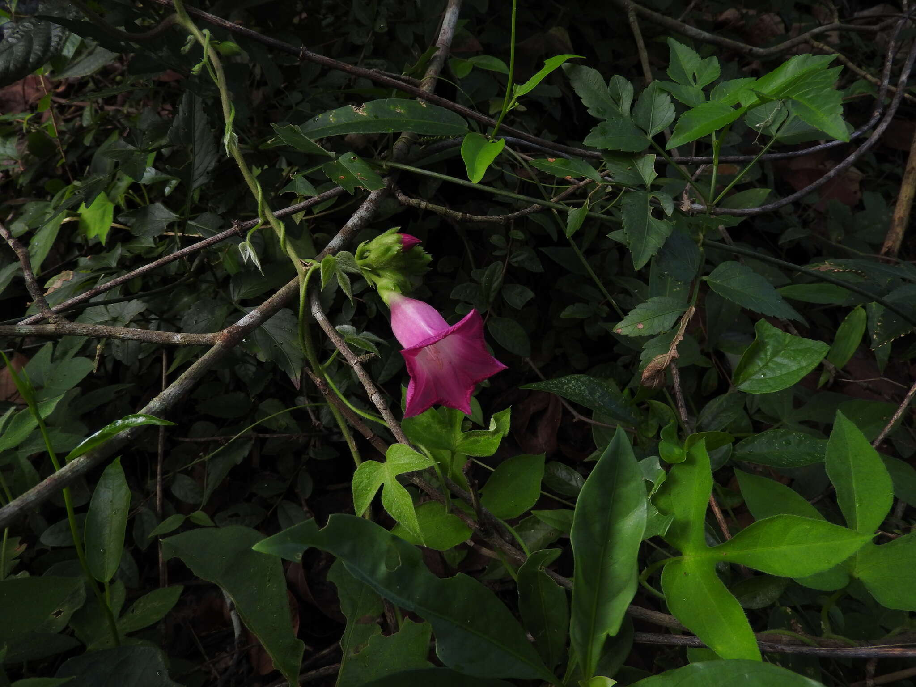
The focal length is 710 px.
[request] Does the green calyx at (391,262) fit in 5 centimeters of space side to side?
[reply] yes
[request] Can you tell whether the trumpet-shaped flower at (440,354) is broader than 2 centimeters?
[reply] yes
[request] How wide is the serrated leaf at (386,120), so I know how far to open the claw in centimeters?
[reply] roughly 1.7 centimeters
